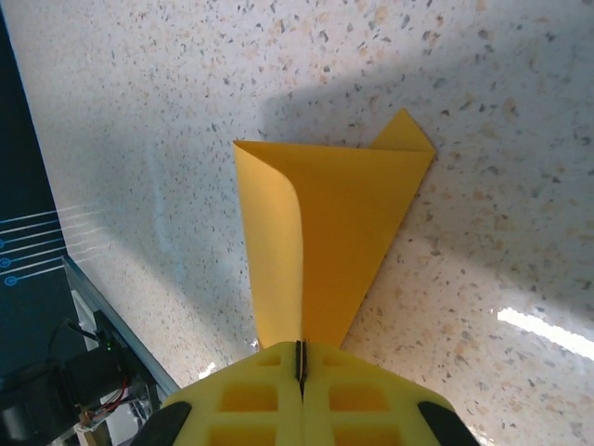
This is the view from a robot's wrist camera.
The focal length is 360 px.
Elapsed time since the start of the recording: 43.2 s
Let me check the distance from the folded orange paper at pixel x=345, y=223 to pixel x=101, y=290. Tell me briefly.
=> Looks like 50.7 cm.
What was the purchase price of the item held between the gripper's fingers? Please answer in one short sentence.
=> The price cannot be determined from the photo.
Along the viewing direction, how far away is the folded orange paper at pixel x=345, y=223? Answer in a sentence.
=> The depth is 11.2 cm.
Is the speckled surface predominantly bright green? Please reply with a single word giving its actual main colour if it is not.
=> White
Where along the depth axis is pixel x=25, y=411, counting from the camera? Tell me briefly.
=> Roughly 38.1 cm.
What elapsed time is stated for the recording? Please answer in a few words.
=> 43.2 seconds
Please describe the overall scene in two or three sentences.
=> A yellow gripper at the bottom of the view holds a folded yellow-orange sheet by its narrow end above a pale, speckled surface. A dark area with several thin, light lines appears at the left, and some dark equipment with wires is visible in the lower left corner. Soft shadows and a bright reflection fall across the surface.
